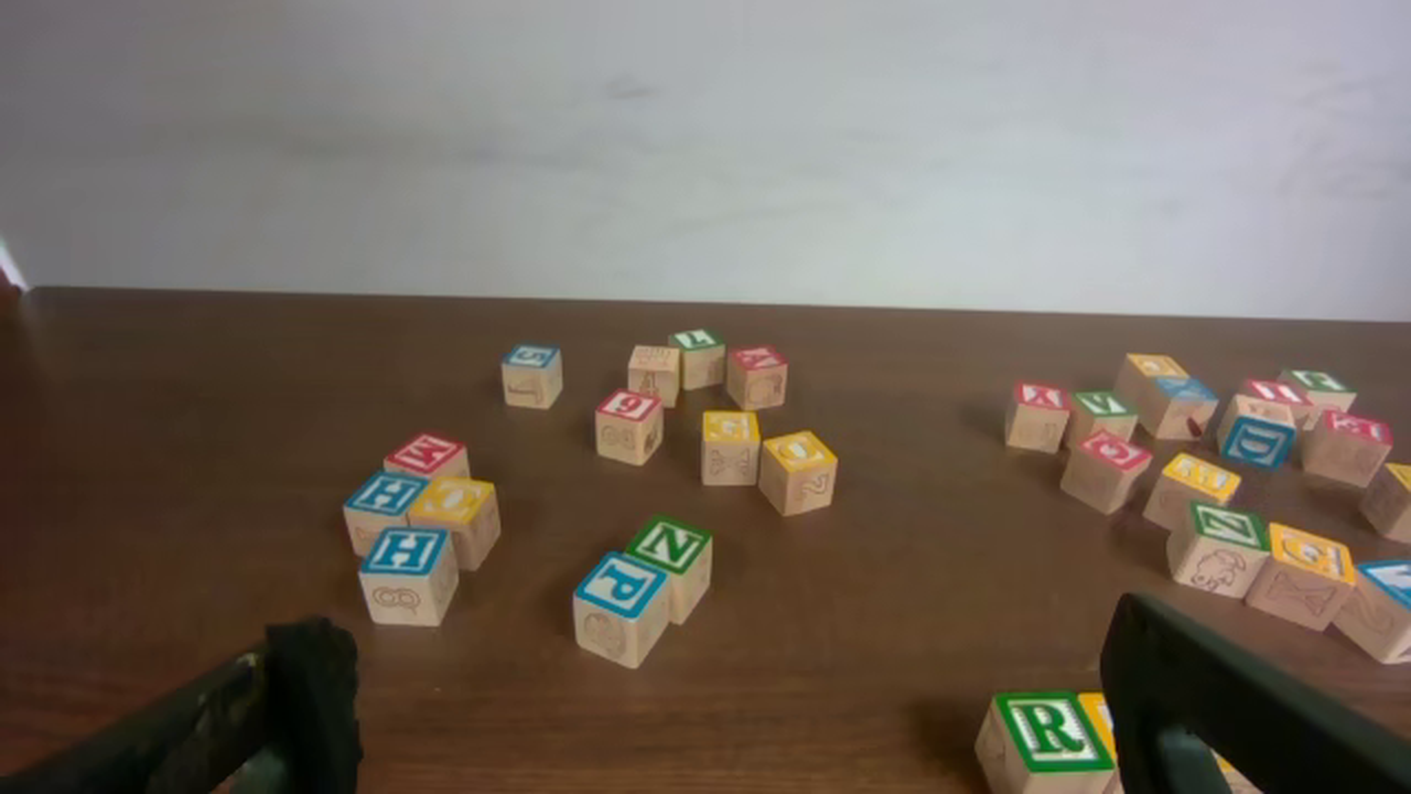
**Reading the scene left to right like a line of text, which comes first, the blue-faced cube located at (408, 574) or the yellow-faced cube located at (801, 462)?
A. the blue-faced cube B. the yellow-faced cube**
A. the blue-faced cube

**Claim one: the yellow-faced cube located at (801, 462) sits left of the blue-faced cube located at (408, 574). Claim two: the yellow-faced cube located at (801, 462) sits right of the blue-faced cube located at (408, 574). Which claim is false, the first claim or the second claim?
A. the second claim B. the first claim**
B. the first claim

